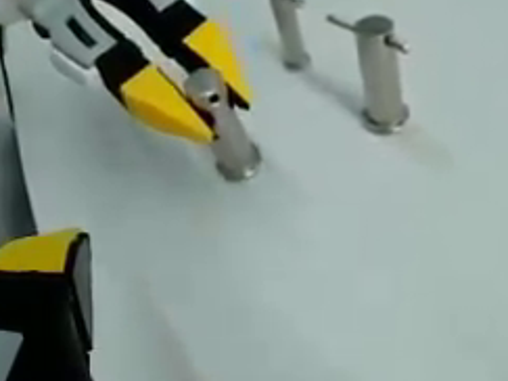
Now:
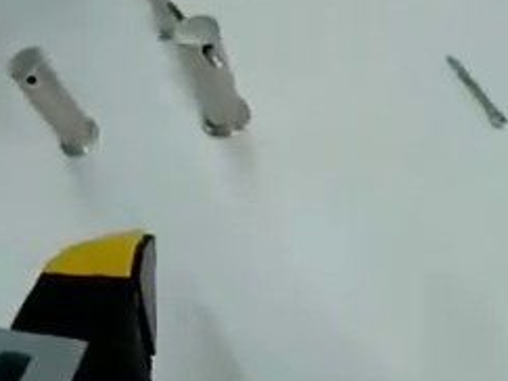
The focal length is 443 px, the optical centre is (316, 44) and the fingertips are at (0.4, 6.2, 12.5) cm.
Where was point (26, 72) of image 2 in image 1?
[205, 93]
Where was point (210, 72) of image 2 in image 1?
[387, 61]
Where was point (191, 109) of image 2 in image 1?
[347, 119]
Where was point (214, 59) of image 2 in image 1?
[399, 45]
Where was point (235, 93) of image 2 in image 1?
[398, 87]
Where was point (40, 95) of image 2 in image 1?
[220, 115]
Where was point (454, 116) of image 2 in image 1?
out of view
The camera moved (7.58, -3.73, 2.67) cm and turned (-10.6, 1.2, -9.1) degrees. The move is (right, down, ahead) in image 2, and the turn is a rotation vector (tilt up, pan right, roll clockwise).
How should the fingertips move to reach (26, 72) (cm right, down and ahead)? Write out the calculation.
Same point in image 1: (205, 93)
Lens distortion: too large to triangulate
Depth ≈ 16.8 cm
Right of the camera ≈ -13.1 cm
Down from the camera ≈ 1.3 cm
From the fingertips = (right, down, depth) - fingertips = (-13.1, 1.3, 16.8) - (0.4, 6.2, 12.5) = (-13.5, -4.9, 4.3) cm
Is that point where the fingertips would close? no
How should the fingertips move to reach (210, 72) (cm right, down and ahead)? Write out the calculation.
Same point in image 1: (387, 61)
Lens distortion: small
Corrected for the turn = (387, 61) rotated by (10.6, -1.2, 9.1) degrees = (381, -11)
Disparity in x = 381 - 210 = 171 px
Pixels from centre = 381 - 316 = 65 px
Depth = (focal length × move right - pixels from centre × move ahead) / disparity = (443 × 7.58 - 65 × 2.67) / 171 = (3357.94 - 173.55) / 171 = 3184.39 / 171 = 18.6 cm
Right of the camera = (x - centre x) × depth / focal length = (210 - 316) × 18.6 / 443 = -4.5 cm
Down from the camera = (y - centre y) × depth / focal length = (72 - 44) × 18.6 / 443 = 1.2 cm
From the fingertips = (right, down, depth) - fingertips = (-4.5, 1.2, 18.6) - (0.4, 6.2, 12.5) = (-4.9, -5.0, 6.1) cm
Is that point where the fingertips would close? no
